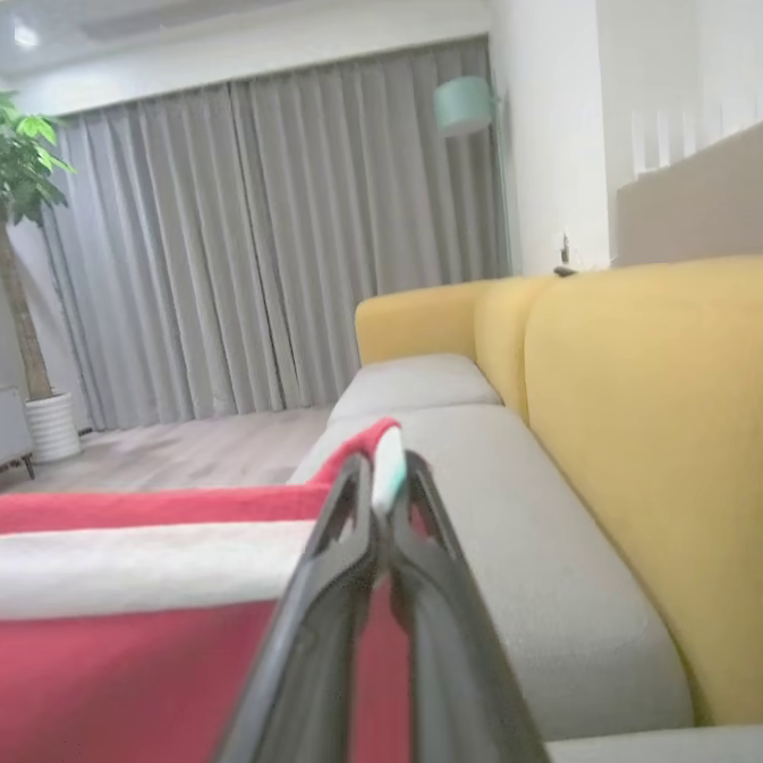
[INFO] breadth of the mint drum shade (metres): 0.28
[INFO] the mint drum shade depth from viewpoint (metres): 2.76
